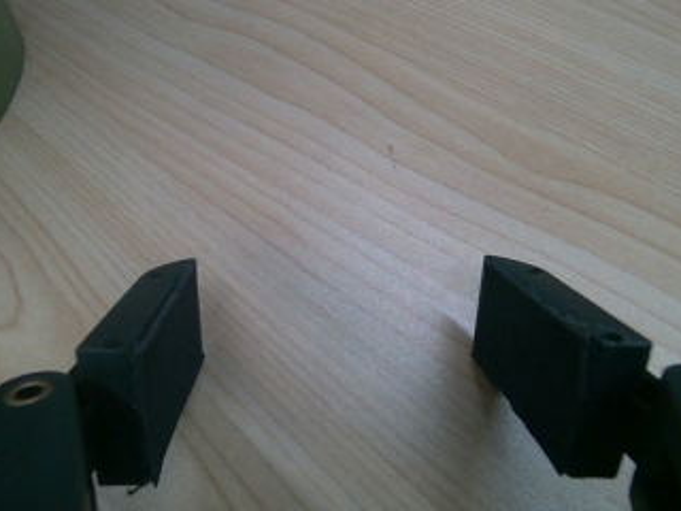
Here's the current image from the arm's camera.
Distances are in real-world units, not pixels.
Prompt: How long would a straight line from point (x=543, y=203) to point (x=528, y=154) be?
Response: Roughly 1.8 cm.

Prompt: How long would a straight line from point (x=58, y=207) to point (x=460, y=107) be?
Response: Roughly 12.4 cm.

Prompt: How long would a straight line from point (x=73, y=128) to point (x=128, y=30) be?
Response: Roughly 5.0 cm.

Prompt: Point (x=528, y=154) is how far from the camera?
Response: 14.2 cm from the camera.

Prompt: What distance separates point (x=162, y=386) from the camera?
Response: Roughly 7.0 cm.

